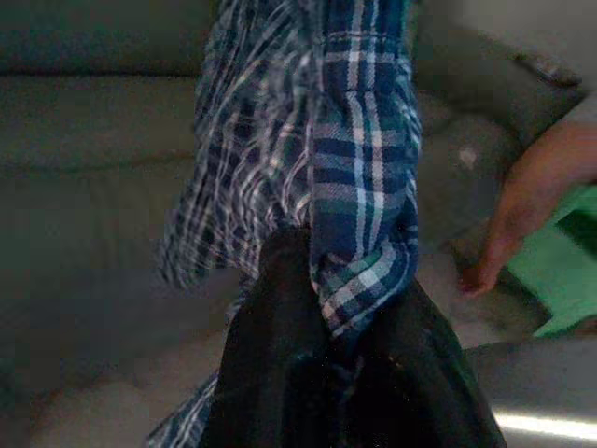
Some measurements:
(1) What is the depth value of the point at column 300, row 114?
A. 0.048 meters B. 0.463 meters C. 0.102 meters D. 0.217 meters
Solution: C
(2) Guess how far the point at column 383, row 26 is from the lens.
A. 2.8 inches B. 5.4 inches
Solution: A
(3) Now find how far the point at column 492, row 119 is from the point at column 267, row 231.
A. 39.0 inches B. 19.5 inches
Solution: A
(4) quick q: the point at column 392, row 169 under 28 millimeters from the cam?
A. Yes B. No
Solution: B
